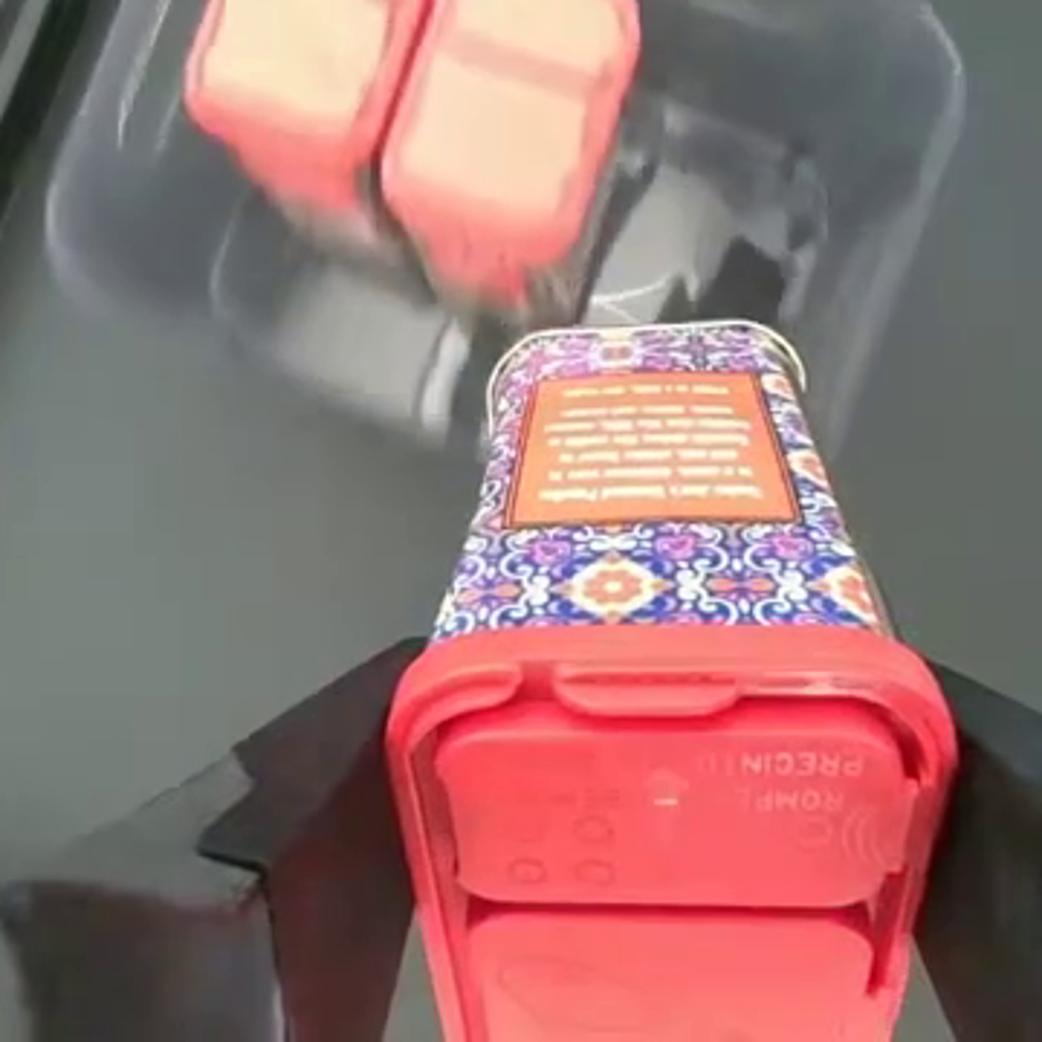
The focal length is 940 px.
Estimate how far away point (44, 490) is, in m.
0.300
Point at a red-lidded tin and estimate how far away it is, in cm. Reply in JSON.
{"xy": [675, 739], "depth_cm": 7.5}
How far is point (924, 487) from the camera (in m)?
0.300
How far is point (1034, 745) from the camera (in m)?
0.076
